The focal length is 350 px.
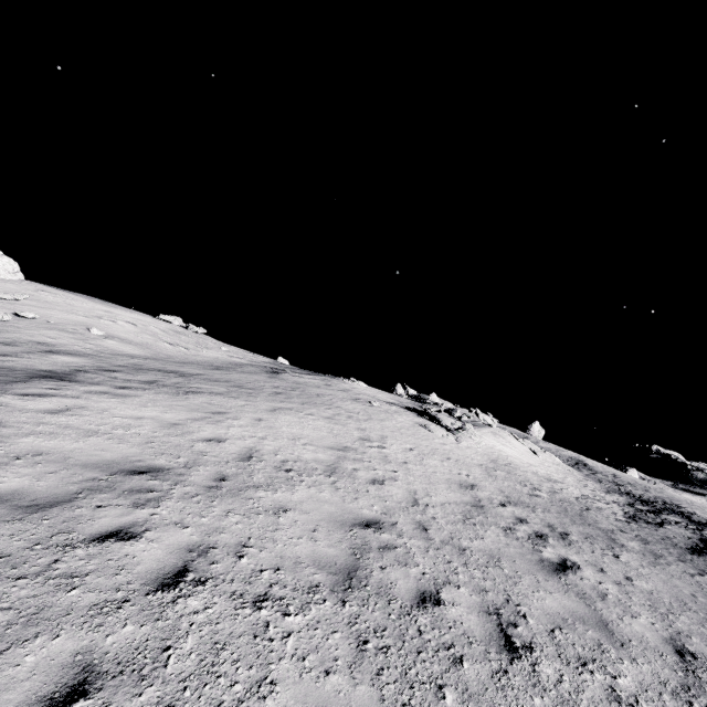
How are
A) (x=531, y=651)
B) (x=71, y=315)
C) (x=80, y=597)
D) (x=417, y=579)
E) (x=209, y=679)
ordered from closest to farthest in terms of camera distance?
(x=209, y=679) → (x=80, y=597) → (x=531, y=651) → (x=417, y=579) → (x=71, y=315)

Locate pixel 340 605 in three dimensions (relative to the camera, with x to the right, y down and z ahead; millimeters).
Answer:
(-154, 3054, 4277)

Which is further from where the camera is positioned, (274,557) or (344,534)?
(344,534)

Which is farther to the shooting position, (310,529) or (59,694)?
(310,529)

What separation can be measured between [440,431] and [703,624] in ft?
33.2

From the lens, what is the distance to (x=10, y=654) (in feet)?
8.98

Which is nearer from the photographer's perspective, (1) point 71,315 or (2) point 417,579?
(2) point 417,579

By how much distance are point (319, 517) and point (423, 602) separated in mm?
2247

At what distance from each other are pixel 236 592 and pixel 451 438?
43.9 ft

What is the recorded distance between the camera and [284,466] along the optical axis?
8242 mm

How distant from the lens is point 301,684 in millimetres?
3148

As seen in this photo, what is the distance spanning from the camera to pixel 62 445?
6.28 meters

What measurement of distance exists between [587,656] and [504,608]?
3.40ft

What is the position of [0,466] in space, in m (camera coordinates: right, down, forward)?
(-5.16, 1.65, 5.16)

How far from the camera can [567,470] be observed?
2223 centimetres

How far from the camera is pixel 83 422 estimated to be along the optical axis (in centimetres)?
749

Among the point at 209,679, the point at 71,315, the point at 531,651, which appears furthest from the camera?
the point at 71,315

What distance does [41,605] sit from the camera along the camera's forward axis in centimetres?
320

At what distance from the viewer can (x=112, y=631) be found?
10.3 ft

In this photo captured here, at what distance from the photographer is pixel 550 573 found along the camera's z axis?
6742 mm

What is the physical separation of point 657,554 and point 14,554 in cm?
1421

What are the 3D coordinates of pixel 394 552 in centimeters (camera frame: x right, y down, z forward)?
(69, 332, 589)

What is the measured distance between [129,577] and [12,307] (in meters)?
18.0
